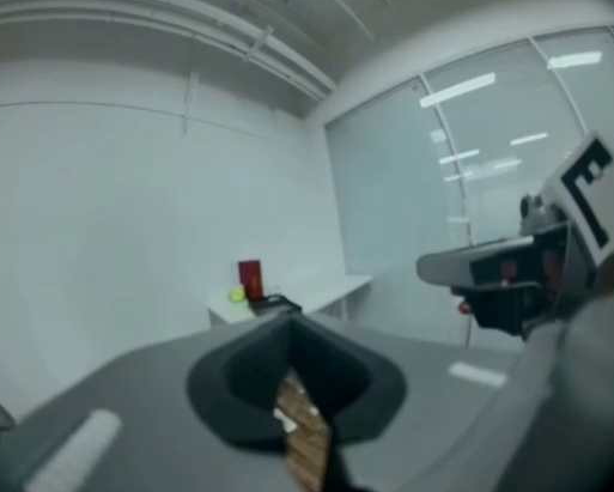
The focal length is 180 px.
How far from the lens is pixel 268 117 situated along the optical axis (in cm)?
153.5

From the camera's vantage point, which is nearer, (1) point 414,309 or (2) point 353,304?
(1) point 414,309

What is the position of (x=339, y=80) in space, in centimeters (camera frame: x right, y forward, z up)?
(40.7, 152.5, 181.1)

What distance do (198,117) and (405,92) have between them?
5.721 ft

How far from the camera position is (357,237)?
165.1cm

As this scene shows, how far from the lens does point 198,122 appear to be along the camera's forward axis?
1026 mm

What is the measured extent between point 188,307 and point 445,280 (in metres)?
1.260

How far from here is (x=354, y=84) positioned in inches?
55.95

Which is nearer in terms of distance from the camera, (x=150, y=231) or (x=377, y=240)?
(x=150, y=231)

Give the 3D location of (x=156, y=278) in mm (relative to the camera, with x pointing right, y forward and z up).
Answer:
(-875, 856, -214)

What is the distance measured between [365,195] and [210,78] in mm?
1794

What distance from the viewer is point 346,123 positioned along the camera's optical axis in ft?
5.156

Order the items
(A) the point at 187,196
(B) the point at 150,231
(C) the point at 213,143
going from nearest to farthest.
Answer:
(B) the point at 150,231 < (A) the point at 187,196 < (C) the point at 213,143

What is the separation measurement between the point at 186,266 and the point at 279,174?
1.130 meters

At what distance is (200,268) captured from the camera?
106.0 centimetres

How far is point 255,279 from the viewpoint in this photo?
1.173 m

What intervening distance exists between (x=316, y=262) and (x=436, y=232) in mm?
1128

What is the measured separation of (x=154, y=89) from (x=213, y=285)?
5.005ft

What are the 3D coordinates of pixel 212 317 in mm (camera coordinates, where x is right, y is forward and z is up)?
(-604, 1061, -484)

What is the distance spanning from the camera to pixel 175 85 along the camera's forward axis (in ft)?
2.802

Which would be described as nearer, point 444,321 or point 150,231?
point 150,231

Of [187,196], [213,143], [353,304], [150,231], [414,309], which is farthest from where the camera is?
[353,304]

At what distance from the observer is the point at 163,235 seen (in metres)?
0.893
